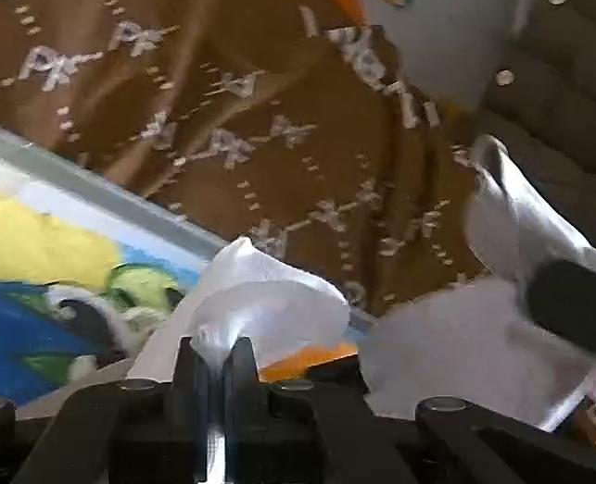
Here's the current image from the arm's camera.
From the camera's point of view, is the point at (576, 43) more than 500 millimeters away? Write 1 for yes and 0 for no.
1
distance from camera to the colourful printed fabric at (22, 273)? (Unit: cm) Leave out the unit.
31.2
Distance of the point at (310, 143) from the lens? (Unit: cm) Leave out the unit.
56.5
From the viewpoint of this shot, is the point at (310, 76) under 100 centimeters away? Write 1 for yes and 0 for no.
1
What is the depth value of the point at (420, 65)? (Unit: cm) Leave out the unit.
117.4
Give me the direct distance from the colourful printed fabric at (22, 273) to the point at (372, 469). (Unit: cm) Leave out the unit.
27.0
